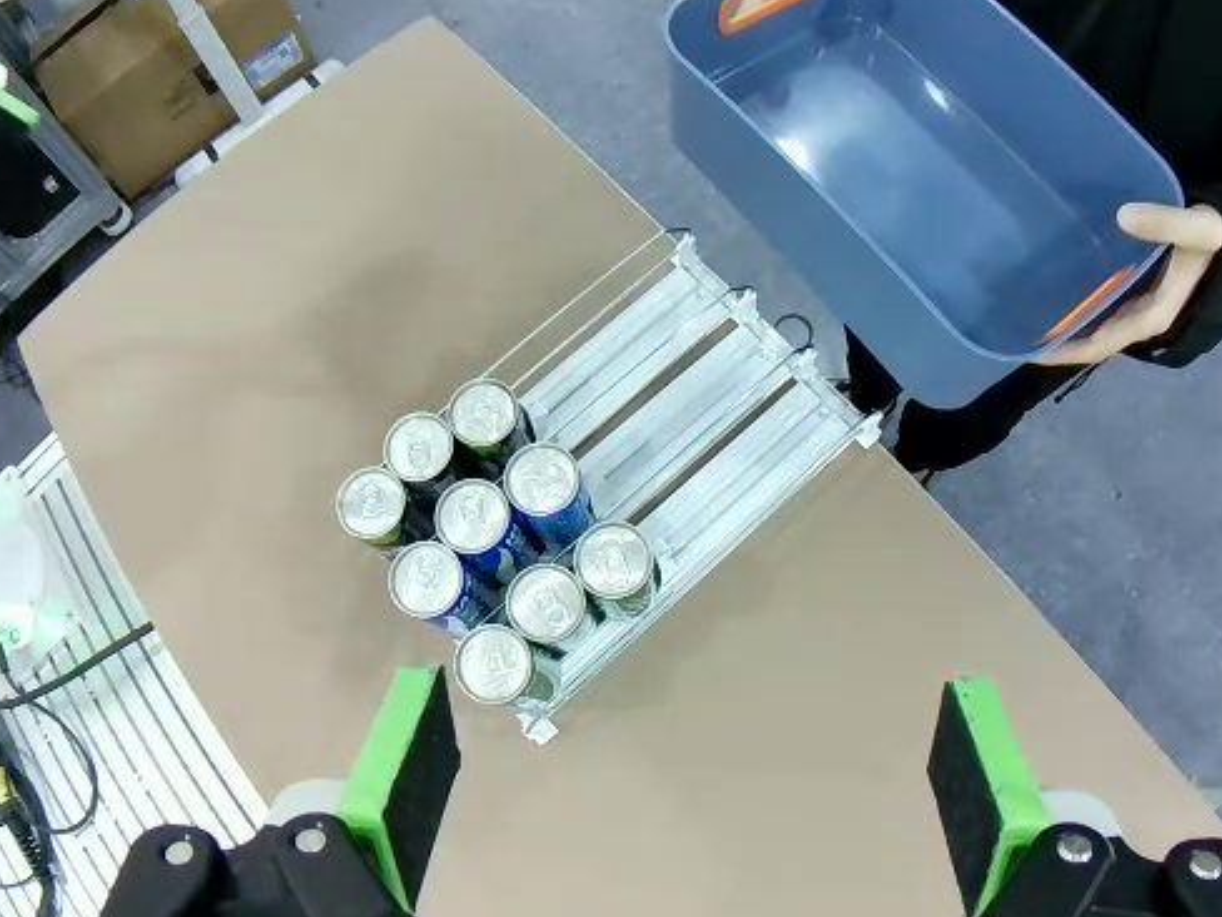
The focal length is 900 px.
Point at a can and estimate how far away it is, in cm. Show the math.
Pixel: (499, 670)
Edges: (505, 627), (505, 702)
Size in pixels = 702 - 627 = 75 px
Physical size ~ 4.9 cm
Distance = focal length * physical size / size in pixels = 900 * 4.9 / 75 = 58.8 cm
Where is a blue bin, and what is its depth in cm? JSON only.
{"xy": [912, 146], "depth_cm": 55.2}
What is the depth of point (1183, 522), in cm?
168.4
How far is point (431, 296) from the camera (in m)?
0.804
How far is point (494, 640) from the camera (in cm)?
56.7
